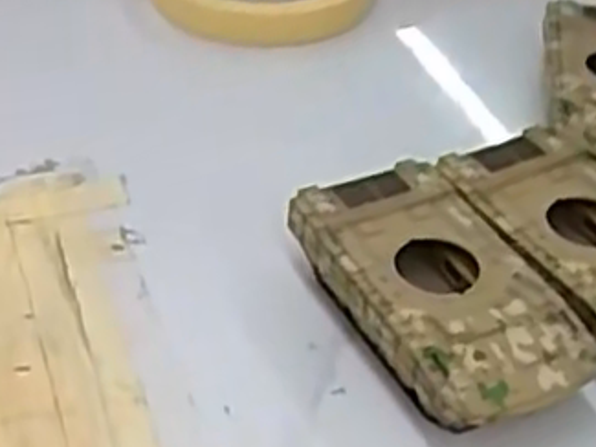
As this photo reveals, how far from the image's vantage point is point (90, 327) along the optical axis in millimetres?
348

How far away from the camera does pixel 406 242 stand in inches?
13.99

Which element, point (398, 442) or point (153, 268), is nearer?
point (398, 442)

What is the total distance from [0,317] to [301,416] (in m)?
0.093

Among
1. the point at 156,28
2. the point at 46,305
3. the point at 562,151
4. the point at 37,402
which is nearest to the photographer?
the point at 37,402

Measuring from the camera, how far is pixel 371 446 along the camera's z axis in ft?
1.057

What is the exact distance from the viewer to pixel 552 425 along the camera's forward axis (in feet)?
1.087

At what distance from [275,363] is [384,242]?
0.048m

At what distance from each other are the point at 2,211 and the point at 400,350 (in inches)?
5.80

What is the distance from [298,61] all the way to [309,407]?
0.186 meters

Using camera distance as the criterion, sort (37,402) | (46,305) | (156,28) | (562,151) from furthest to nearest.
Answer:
(156,28), (562,151), (46,305), (37,402)

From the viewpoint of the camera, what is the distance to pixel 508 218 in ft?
1.196

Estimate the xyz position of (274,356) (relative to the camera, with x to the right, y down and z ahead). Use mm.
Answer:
(-7, 38, 346)

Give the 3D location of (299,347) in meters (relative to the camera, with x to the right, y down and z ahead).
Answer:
(0.000, 0.036, 0.349)

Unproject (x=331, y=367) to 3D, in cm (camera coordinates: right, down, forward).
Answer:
(0.9, 4.1, 34.5)

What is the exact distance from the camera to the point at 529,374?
1.046ft

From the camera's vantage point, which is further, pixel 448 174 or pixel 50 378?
pixel 448 174

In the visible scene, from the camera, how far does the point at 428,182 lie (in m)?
0.374

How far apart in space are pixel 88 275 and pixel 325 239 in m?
0.075

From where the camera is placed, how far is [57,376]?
0.327 meters

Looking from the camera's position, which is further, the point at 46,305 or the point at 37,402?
the point at 46,305

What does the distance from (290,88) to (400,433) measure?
0.179 metres

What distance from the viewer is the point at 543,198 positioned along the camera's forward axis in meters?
0.374
